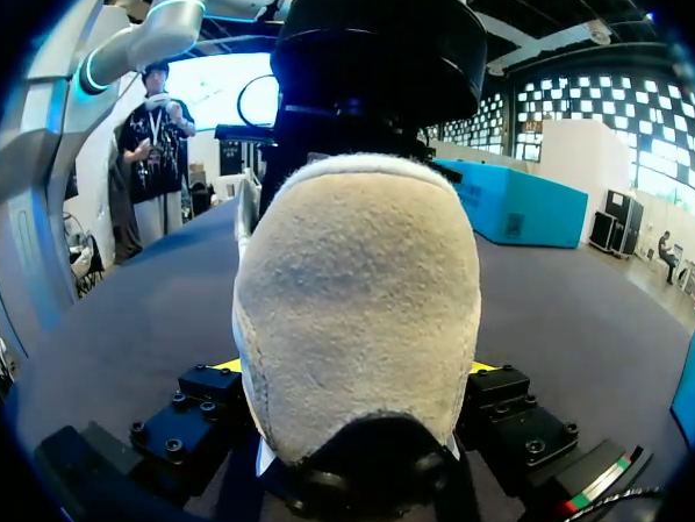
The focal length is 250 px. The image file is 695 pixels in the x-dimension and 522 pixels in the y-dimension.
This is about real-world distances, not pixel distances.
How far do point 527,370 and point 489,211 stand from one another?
0.34 m

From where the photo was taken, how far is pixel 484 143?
543.5 centimetres

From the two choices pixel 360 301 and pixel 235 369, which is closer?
pixel 360 301

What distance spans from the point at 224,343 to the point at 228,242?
0.797 feet

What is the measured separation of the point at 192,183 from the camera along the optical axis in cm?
289.6

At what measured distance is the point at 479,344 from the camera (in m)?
0.16

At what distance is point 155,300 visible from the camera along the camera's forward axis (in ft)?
0.65

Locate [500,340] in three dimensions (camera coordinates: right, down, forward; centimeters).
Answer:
(12.5, 6.5, 16.5)

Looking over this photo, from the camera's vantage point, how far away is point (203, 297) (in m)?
0.21

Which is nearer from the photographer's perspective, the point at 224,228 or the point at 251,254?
the point at 251,254

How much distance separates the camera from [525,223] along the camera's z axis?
0.37 metres

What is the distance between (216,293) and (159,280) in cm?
10.2

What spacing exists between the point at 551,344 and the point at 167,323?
1.118 feet

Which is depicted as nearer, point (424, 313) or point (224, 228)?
point (424, 313)

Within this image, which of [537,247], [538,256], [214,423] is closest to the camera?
[214,423]

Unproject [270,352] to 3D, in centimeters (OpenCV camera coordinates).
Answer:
(-1.9, 2.2, 5.4)

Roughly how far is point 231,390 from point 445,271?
2.98 inches

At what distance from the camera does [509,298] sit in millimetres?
223

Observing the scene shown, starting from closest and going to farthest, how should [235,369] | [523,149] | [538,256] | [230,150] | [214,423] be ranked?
[214,423] < [235,369] < [538,256] < [230,150] < [523,149]

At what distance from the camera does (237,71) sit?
51.00 inches

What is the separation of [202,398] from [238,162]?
5.05m

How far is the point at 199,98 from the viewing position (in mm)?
1294

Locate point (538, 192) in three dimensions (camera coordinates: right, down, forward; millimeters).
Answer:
(358, -132, 344)
